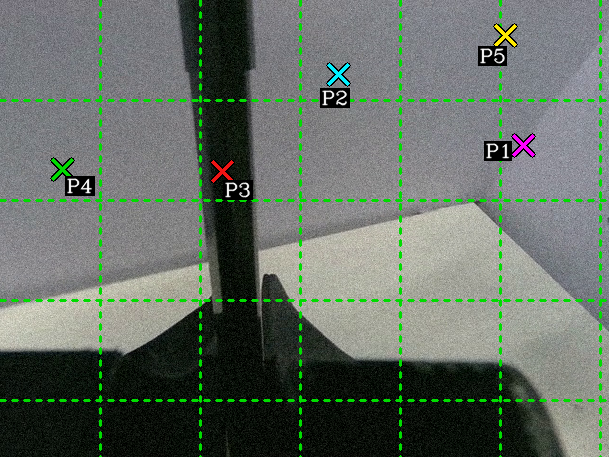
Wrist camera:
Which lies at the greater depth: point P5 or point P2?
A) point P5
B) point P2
A
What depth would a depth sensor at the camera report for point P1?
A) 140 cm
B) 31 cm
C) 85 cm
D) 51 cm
C
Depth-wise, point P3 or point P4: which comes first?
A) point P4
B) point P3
B
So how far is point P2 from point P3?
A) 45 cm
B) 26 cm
A
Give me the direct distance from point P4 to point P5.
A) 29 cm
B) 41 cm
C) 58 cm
C
